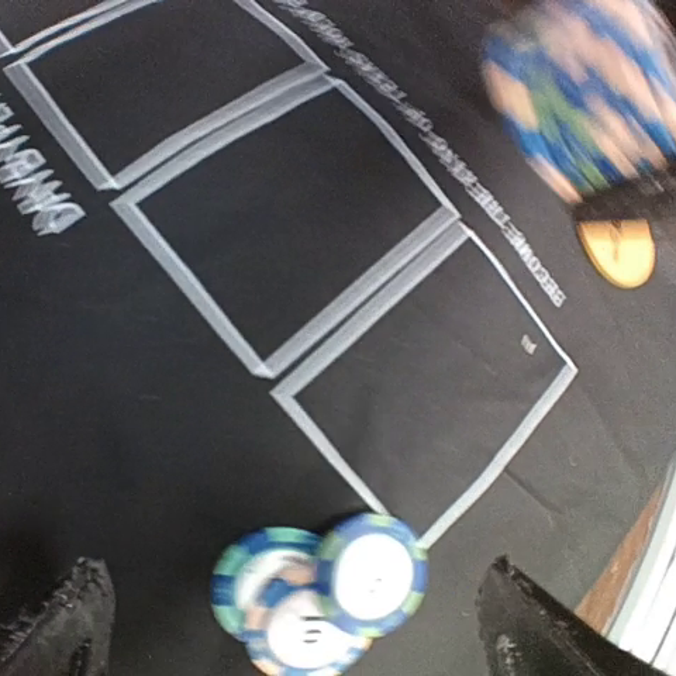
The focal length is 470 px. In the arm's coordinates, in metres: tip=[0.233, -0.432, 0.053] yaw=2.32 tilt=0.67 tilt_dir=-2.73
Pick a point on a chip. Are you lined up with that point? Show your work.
Chip: pixel (369, 562)
Where the gripper would land, going straight down: (264, 554)
Offset right in the picture ≈ 0.031 m
Offset up in the picture ≈ -0.005 m
Picture right, in the arm's axes = (cos(yaw), sin(yaw)) = (cos(2.32), sin(2.32)) = (-0.681, 0.732)
Picture up, in the arm's axes = (-sin(yaw), cos(yaw)) = (-0.732, -0.681)
Move = offset right * picture right + offset up * picture up = 0.031 * (-0.681, 0.732) + (-0.005) * (-0.732, -0.681) = (-0.017, 0.026) m
New position = tip + move = (0.233, -0.432) + (-0.017, 0.026) = (0.216, -0.406) m
Length of the move = sqrt((-0.017)^2 + 0.026^2) = 0.031 m
Lined up (within 0.02 m)? 0.031 >= 0.02, so no
